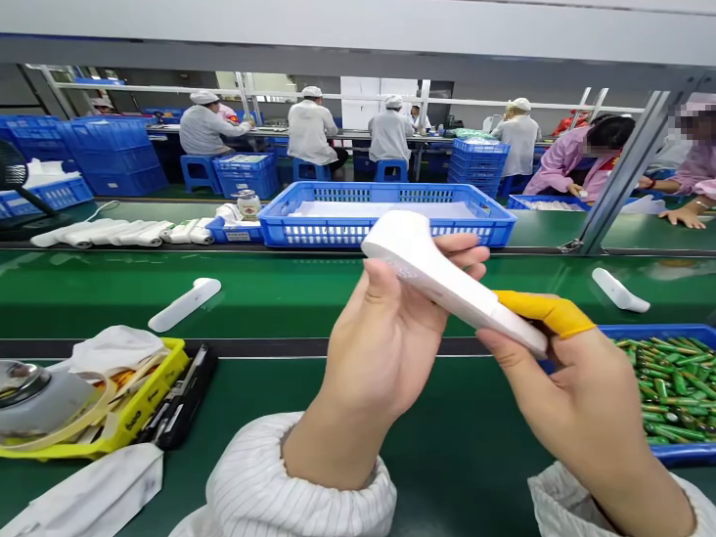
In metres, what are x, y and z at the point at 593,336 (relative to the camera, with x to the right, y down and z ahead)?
(0.116, 0.044, 0.141)

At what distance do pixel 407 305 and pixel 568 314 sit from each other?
8.5 centimetres

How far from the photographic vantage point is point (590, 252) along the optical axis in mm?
703

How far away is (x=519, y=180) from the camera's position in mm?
3492

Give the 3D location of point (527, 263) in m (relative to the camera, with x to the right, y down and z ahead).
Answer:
(0.444, -0.018, 0.747)

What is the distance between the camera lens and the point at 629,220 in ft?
4.049

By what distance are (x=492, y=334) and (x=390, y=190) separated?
0.927 metres

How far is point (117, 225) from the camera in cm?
84.5

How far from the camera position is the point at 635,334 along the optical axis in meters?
0.394

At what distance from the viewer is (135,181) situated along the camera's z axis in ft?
11.276

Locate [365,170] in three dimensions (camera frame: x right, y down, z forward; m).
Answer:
(0.141, -1.968, 4.480)

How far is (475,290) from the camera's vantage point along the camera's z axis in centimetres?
16.6

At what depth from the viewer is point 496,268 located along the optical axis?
742mm

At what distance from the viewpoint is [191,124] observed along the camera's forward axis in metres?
3.023

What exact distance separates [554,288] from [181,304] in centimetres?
86.6
